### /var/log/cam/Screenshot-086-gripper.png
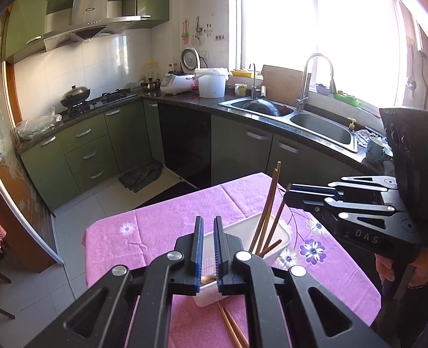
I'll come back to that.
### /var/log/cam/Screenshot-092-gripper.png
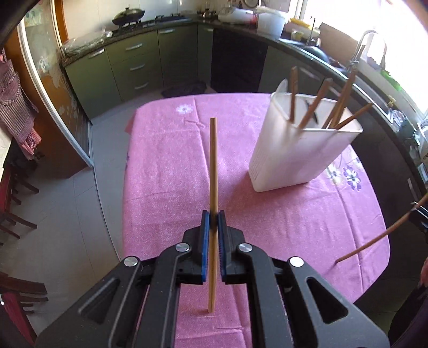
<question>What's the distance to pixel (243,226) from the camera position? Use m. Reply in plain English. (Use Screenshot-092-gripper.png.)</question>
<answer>Seen from the camera, pixel (243,226) lies at a depth of 0.245 m.</answer>
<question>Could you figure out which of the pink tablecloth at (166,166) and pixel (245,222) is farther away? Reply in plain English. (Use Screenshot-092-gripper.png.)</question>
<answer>Of the pink tablecloth at (166,166) and pixel (245,222), the more distant from the viewpoint is the pink tablecloth at (166,166).</answer>
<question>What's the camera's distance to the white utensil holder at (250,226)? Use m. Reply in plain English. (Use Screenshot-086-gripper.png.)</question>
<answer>The white utensil holder at (250,226) appears at a camera distance of 0.238 m.</answer>
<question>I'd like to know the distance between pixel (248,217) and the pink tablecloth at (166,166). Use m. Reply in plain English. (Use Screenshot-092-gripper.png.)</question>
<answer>The real-world distance between pixel (248,217) and the pink tablecloth at (166,166) is approximately 0.171 m.</answer>
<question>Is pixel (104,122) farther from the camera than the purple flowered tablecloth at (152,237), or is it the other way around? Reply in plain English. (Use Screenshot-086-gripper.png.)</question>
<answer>Between pixel (104,122) and the purple flowered tablecloth at (152,237), the one lying at greater depth is pixel (104,122).</answer>
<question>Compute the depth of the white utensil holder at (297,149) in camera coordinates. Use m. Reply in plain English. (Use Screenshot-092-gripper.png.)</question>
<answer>Measured from the camera, the white utensil holder at (297,149) is 0.166 m away.</answer>
